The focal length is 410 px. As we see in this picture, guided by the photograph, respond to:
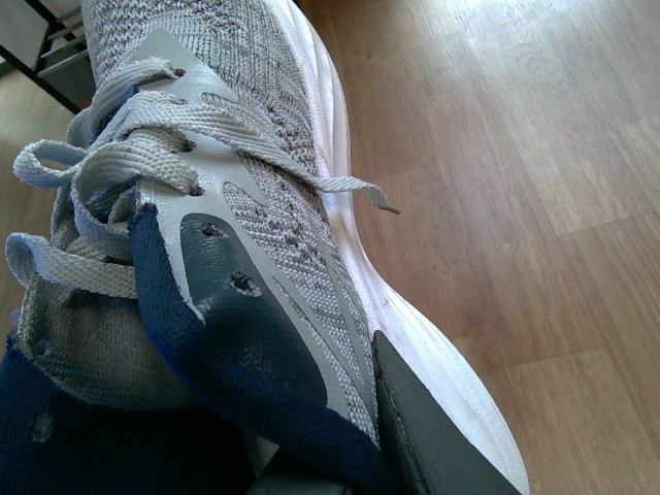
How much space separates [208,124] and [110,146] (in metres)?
0.022

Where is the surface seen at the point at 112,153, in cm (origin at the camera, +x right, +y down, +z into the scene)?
(-4.2, -1.9, 7.9)

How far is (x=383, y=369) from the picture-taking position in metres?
0.079

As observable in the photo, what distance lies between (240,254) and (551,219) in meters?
0.540

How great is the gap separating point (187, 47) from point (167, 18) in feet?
0.067

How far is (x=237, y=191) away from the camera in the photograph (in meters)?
0.086

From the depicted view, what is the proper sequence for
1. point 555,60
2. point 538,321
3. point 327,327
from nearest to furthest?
point 327,327 < point 538,321 < point 555,60

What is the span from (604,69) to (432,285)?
0.391 m

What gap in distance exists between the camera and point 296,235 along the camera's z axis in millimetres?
90

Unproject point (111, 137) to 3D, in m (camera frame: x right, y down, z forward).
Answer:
(-0.048, -0.025, 0.090)

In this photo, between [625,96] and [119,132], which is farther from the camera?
[625,96]

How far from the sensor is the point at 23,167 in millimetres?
93

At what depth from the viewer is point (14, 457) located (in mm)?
80

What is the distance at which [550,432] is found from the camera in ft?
1.439

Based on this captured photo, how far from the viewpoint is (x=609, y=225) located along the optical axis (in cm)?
49.3

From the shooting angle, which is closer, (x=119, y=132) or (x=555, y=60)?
(x=119, y=132)

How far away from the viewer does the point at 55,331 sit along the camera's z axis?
86mm

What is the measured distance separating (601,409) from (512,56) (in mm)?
511

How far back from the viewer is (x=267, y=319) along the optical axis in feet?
0.217

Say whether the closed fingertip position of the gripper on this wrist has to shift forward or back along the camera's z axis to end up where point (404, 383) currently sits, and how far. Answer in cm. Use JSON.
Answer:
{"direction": "back", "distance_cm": 2.4}

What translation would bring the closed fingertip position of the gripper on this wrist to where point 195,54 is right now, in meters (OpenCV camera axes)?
(-0.047, -0.080, 0.018)

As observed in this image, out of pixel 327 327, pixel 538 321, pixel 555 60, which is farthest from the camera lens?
pixel 555 60

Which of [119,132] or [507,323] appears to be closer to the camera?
[119,132]

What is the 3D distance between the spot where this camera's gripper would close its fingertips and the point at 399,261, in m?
0.472

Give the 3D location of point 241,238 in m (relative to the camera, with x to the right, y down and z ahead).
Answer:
(-0.016, -0.003, 0.076)

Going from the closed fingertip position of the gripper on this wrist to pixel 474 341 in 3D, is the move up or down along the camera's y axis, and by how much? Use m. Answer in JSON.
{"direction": "down", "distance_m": 0.085}

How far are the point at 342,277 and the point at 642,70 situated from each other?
0.664 m
